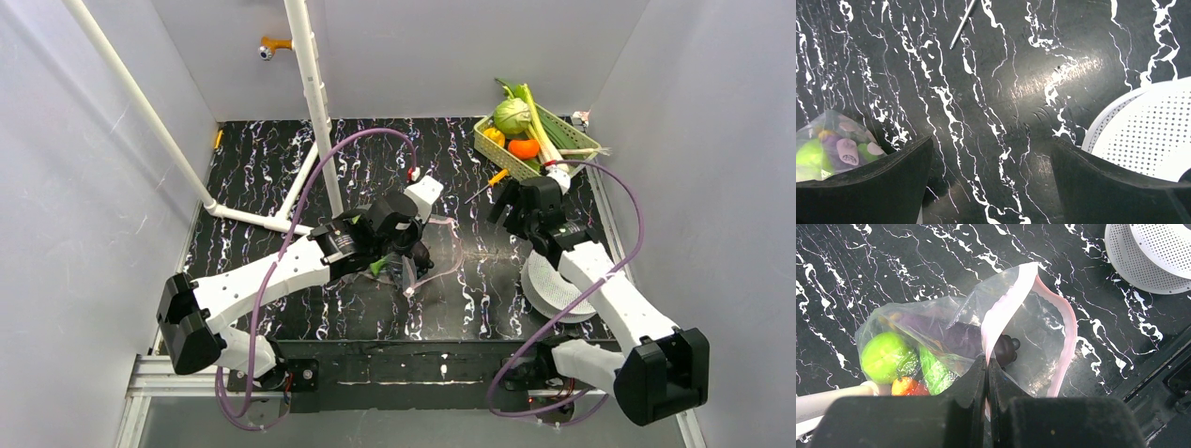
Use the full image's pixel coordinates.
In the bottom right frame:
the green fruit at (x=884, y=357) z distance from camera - 0.292 metres
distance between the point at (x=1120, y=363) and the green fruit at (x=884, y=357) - 0.378 metres
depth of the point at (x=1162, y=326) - 0.340 metres
